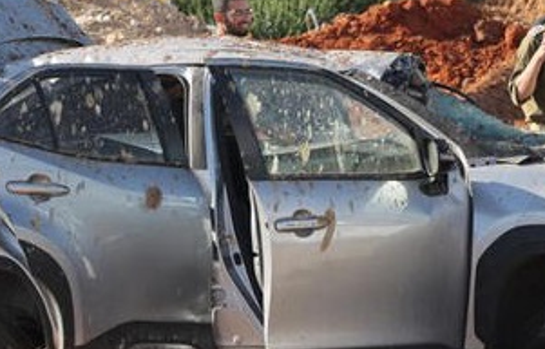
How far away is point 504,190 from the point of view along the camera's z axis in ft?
22.5

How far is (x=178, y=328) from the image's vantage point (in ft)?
22.9

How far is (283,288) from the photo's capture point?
6734mm

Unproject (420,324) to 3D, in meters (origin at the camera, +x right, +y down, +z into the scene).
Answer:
(0.56, 0.56, 6.86)

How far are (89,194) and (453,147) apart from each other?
140cm

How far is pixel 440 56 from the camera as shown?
21.5m

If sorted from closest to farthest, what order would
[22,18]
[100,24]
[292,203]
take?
1. [292,203]
2. [22,18]
3. [100,24]

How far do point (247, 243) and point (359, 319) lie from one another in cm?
51

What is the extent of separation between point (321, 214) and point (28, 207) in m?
1.17

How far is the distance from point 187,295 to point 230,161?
1.78 ft

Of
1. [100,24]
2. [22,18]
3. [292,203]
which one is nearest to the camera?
[292,203]

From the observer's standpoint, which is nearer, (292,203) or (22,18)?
(292,203)

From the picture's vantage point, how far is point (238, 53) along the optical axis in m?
7.25

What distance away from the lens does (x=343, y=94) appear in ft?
23.1

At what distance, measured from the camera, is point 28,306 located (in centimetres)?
741

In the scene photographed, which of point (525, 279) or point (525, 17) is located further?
point (525, 17)

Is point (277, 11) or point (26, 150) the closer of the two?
point (26, 150)

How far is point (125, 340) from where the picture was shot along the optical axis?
703 cm

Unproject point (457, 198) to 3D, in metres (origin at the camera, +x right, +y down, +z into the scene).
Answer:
(0.69, 0.09, 6.84)

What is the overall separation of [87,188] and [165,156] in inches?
12.7

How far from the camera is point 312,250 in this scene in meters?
6.73

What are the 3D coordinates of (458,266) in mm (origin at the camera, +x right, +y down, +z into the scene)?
(696, 345, 6828)

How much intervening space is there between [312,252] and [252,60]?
0.87 m
